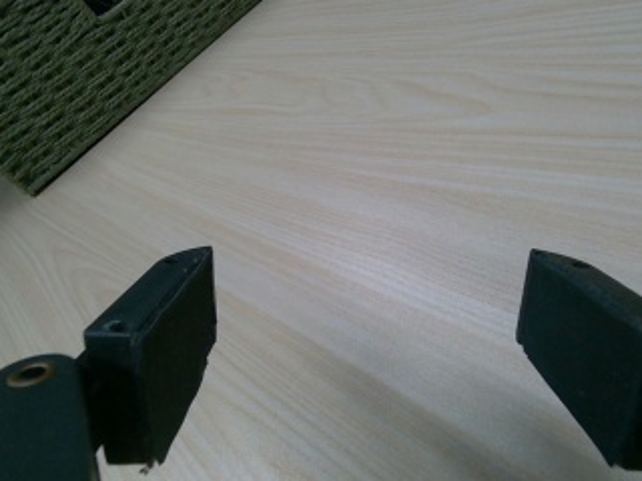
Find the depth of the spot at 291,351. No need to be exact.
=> about 16 cm
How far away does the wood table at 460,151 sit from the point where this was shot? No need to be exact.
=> about 19 cm
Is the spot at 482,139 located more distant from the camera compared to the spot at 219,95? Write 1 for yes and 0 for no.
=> 0
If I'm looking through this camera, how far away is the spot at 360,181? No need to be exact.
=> about 21 cm
